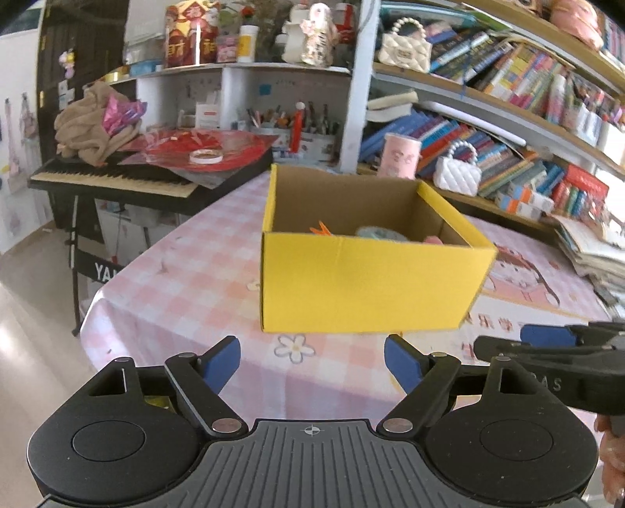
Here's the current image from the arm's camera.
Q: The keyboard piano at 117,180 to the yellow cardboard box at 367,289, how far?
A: 690 millimeters
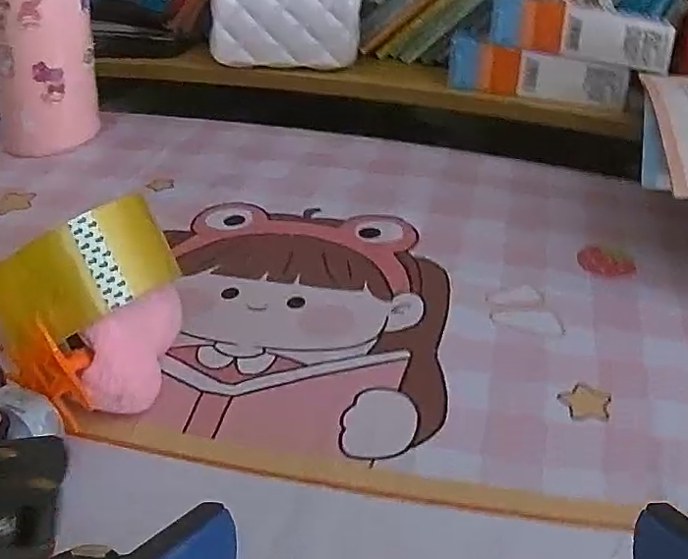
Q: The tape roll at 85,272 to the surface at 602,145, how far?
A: 437 millimeters
